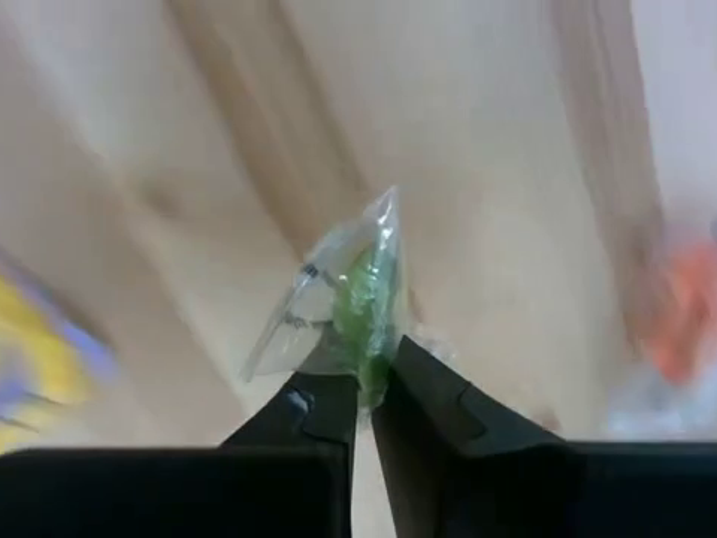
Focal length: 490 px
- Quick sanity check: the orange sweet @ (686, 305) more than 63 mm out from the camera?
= yes
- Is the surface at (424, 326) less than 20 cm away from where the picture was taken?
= yes
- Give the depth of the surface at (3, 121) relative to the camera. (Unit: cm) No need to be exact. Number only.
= 11
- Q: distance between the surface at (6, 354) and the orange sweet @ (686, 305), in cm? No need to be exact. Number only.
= 19
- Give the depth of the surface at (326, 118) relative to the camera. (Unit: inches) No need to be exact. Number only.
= 5
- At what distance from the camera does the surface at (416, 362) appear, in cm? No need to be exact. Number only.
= 9
